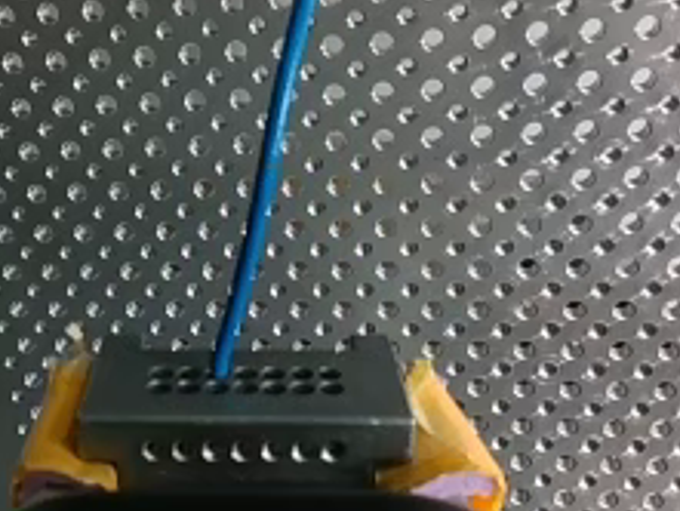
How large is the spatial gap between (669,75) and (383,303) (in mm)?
149

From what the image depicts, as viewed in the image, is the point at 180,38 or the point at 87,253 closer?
the point at 180,38

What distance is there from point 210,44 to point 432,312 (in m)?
0.156

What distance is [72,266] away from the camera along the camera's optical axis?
1.410 feet

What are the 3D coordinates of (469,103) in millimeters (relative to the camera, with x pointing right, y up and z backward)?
(52, 62, -388)

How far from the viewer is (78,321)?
44.3 cm

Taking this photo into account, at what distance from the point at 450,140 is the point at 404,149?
1.9 centimetres

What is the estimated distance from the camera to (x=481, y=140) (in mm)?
396

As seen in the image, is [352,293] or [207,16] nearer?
[207,16]

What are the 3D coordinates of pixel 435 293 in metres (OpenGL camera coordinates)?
(0.042, -0.017, -0.423)

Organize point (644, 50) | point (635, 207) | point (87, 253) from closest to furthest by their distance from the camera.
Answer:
1. point (644, 50)
2. point (635, 207)
3. point (87, 253)

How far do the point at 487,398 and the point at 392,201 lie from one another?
107 millimetres

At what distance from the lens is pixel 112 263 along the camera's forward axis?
42.8 centimetres

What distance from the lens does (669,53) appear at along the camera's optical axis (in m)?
0.379

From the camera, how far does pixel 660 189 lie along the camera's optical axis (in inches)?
15.64

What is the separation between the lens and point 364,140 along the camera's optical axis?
39.7 cm

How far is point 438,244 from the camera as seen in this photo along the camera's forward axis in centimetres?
41.3
